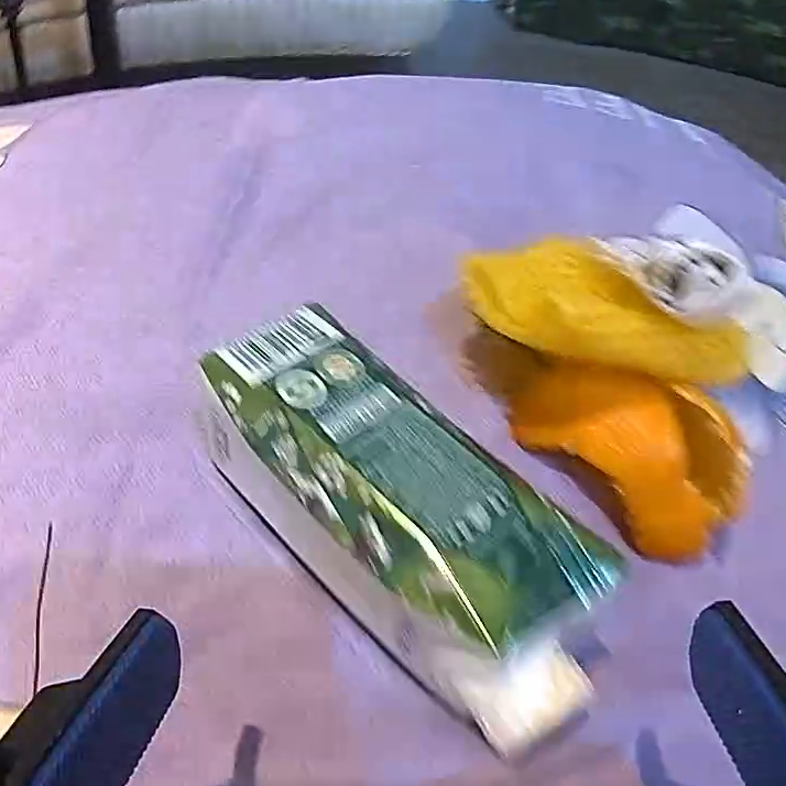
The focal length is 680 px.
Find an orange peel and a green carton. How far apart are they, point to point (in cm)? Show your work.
Orange peel: pixel (636, 458), depth ≈ 20.9 cm
Green carton: pixel (405, 480), depth ≈ 16.1 cm
Gap across the image ≈ 7.1 cm
Depth gap = 20.9 − 16.1 = 4.8 cm
Straight-line distance = √(gap across the image² + depth gap²) = √(7.1² + 4.8²) = 8.6 cm
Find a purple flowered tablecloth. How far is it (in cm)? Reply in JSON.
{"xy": [20, 392], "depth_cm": 21.3}
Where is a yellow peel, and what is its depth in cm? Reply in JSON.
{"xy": [603, 315], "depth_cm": 21.1}
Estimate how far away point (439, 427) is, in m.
0.173
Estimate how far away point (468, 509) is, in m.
0.157
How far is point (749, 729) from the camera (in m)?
0.084
